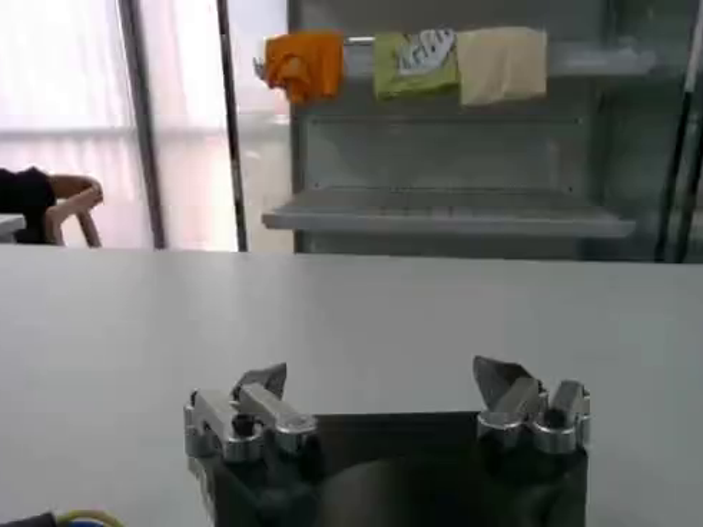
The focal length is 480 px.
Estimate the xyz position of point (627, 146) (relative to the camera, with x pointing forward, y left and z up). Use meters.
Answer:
(1.209, -0.725, 0.306)

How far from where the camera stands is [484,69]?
1.039m

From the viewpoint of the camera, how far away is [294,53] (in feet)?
3.623

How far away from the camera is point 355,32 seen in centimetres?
144.6

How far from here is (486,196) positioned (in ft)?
4.471

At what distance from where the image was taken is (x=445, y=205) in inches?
50.48

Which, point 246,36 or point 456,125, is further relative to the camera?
point 246,36

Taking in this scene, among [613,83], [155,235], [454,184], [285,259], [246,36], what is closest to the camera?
[285,259]

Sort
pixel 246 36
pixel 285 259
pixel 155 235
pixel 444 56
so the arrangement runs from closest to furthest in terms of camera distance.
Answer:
pixel 285 259 → pixel 444 56 → pixel 246 36 → pixel 155 235

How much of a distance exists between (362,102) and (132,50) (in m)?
0.973

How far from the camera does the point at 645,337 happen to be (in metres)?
0.402

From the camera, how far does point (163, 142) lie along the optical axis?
1908 mm

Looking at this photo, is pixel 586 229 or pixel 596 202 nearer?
pixel 586 229

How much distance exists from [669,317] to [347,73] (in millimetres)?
894

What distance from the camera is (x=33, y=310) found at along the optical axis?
19.57 inches

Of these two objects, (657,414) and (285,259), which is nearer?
(657,414)

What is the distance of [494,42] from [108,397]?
1027 mm

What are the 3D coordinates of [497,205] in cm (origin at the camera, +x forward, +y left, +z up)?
(126.3, -39.4, 15.6)

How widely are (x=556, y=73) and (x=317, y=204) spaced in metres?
0.669

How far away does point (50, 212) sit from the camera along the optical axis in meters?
1.484

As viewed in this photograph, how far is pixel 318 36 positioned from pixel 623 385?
1019 millimetres

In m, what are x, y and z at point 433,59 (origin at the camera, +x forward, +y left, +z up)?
(1.057, -0.183, 0.455)

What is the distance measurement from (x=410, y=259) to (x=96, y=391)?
1.313ft
